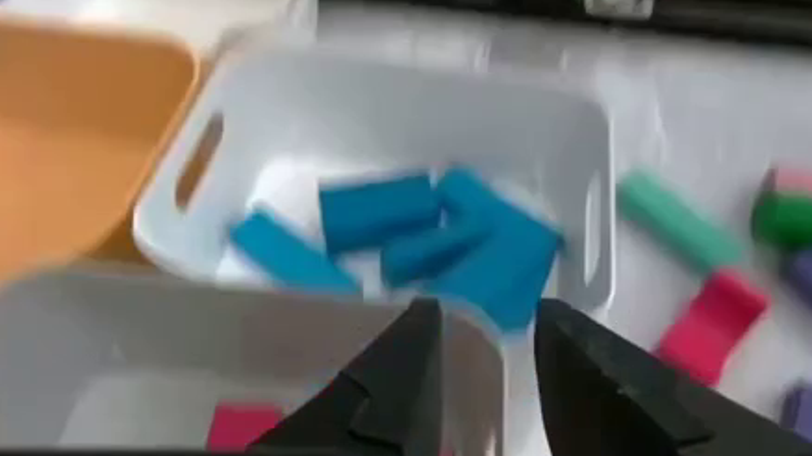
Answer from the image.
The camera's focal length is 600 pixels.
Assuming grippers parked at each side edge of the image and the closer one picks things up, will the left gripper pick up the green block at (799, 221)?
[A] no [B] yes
A

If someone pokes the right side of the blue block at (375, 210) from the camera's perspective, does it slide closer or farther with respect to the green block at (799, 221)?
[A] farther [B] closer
A

